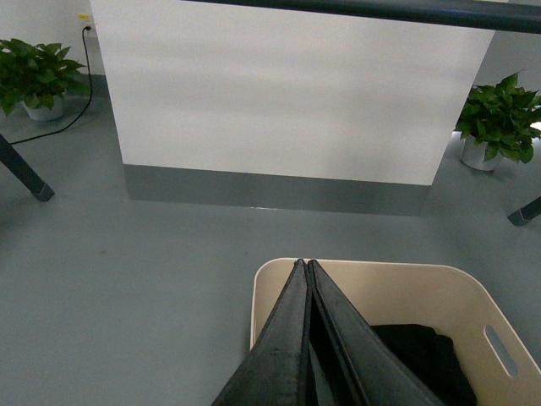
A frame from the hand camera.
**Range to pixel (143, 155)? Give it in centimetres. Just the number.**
92.5

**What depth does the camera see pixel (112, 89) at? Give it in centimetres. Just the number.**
81.0

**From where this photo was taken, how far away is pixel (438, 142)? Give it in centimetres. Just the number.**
90.8

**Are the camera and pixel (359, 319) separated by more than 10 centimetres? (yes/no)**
no

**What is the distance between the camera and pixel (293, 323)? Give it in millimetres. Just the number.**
72

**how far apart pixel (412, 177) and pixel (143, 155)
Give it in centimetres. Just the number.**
76.7

